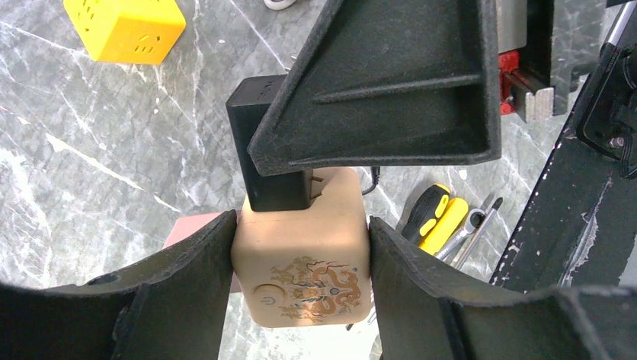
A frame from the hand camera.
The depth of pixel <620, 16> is 14 in.
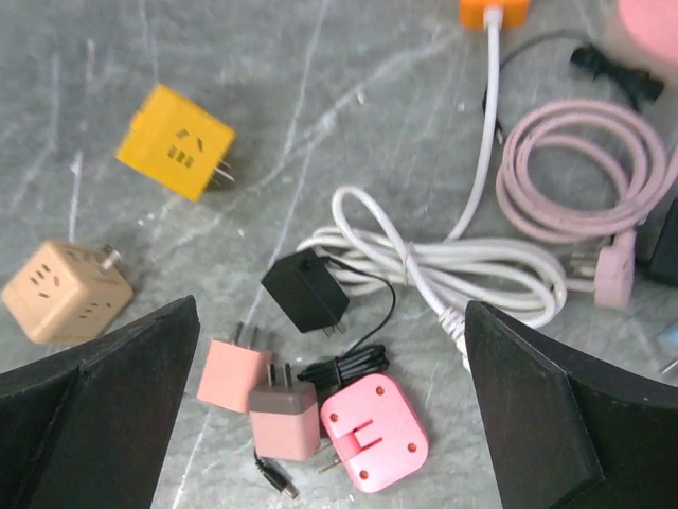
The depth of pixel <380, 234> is 13 in.
